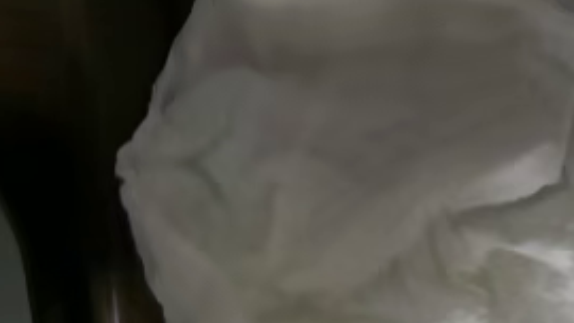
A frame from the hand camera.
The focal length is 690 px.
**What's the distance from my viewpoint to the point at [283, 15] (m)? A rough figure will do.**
That's 0.11 meters.

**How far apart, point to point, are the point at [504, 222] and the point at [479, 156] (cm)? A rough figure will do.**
approx 1 centimeter

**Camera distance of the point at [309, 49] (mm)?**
Roughly 105 millimeters.

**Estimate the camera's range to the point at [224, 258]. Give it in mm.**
I'd say 101 millimeters.

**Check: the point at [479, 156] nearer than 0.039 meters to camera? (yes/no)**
no

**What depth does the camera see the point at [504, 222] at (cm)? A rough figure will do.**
Roughly 10 centimeters from the viewpoint.

